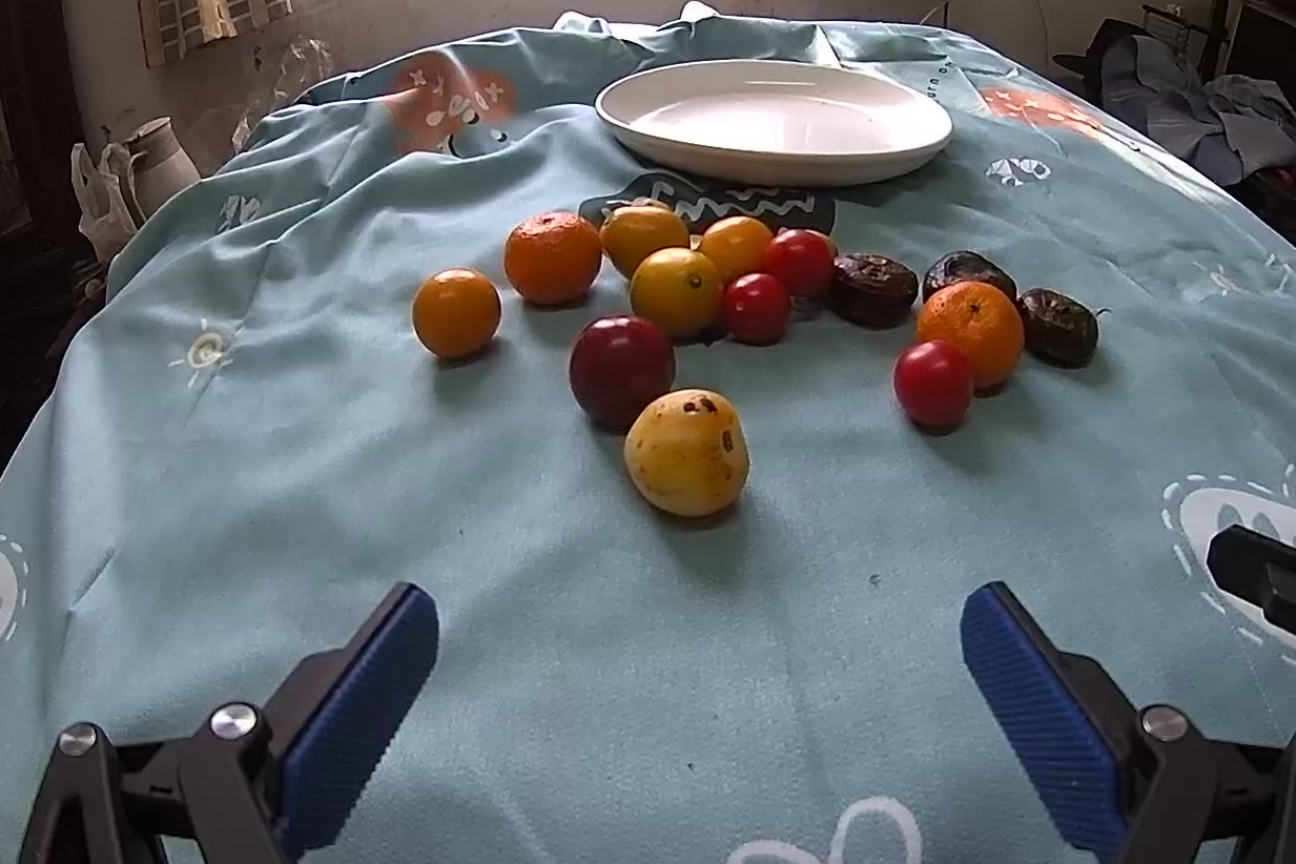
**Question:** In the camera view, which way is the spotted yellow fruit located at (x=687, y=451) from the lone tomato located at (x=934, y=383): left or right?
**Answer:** left

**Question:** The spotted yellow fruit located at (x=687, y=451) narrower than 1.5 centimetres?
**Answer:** No

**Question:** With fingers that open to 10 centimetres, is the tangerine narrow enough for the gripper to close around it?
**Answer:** Yes

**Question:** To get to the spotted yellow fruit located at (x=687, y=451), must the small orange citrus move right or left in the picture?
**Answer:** right

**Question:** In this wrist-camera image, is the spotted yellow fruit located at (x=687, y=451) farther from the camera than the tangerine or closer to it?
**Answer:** closer

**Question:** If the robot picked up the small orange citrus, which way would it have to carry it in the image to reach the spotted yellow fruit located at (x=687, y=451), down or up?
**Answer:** down

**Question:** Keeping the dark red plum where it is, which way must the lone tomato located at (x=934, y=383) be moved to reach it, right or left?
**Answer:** left

